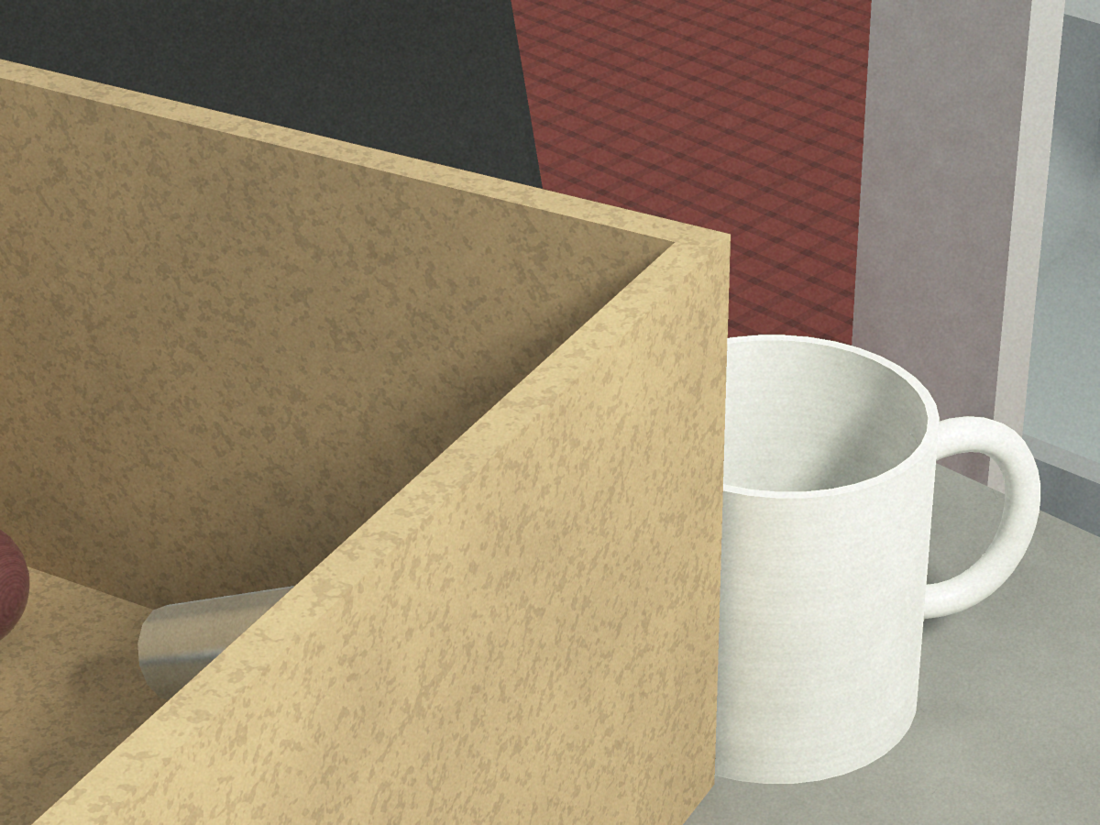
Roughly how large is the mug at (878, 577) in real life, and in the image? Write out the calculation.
Physical size ≈ 11.1 cm
Edge pixels: (873, 759), (885, 359)
Size in the image = √((885 - 873)² + (759 - 359)²) = 400 px
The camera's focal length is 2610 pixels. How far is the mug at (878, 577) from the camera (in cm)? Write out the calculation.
Distance from the camera = focal length × physical size / size in the image = 2610 × 11.1 / 400 = 72.4 cm
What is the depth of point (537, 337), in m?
0.663
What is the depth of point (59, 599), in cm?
79.3
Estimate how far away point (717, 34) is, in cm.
291.0
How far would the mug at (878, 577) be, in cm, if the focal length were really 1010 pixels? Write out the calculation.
Distance from the camera = focal length × physical size / size in the image = 1010 × 11.1 / 400 = 28.0 cm
